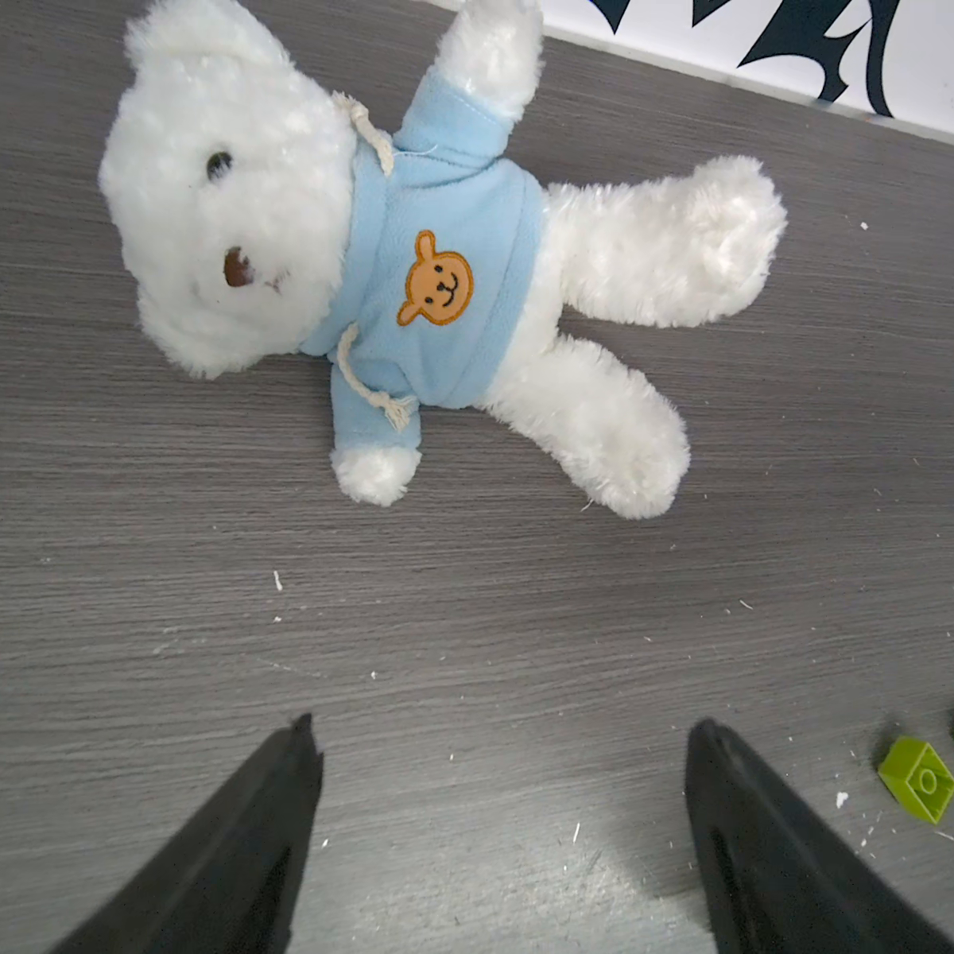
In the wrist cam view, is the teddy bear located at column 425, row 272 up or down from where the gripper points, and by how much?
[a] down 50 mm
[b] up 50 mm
b
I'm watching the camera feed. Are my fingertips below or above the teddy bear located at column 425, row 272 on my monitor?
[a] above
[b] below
b
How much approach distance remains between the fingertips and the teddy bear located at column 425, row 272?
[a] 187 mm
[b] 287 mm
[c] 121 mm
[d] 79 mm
a
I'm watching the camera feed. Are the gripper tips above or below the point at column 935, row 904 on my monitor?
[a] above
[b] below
a
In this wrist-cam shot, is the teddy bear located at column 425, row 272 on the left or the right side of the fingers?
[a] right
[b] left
b
